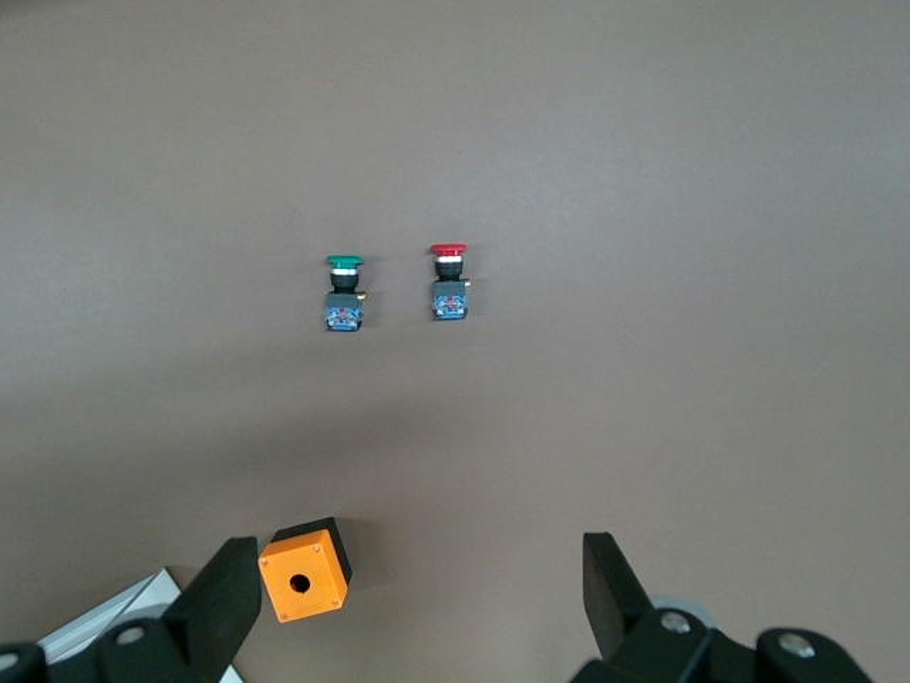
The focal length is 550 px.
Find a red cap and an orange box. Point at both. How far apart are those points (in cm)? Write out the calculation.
Red cap: at (444, 249), depth ≈ 56.7 cm
Orange box: at (304, 568), depth ≈ 58.3 cm
Difference in the image plane ≈ 36.7 cm
Depth difference = 58.3 - 56.7 = 1.6 cm
Distance = √(difference in the image plane² + depth difference²) = √(36.7² + 1.6²) = 36.7 cm
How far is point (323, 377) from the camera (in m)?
0.616
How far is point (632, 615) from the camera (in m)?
0.114
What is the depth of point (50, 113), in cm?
57.3
